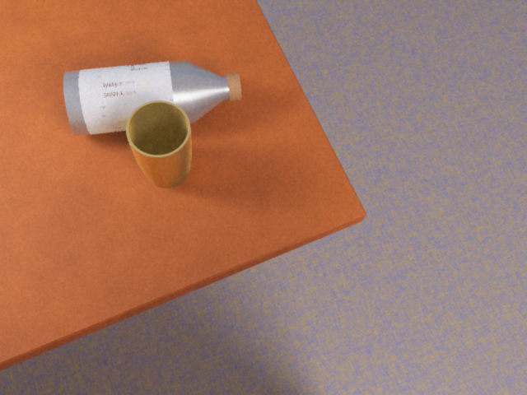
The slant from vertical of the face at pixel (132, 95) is 63 degrees.
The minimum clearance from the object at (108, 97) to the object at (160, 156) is 0.9 centimeters.
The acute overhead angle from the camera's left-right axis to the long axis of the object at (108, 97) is 9 degrees.
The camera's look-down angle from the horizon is 70 degrees.
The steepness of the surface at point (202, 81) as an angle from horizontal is 32 degrees.
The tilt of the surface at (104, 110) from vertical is 42 degrees.
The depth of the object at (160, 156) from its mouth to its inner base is 9.0 centimeters.
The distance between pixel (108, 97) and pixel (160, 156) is 10.2 centimeters.
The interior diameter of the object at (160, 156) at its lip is 5.5 centimeters.
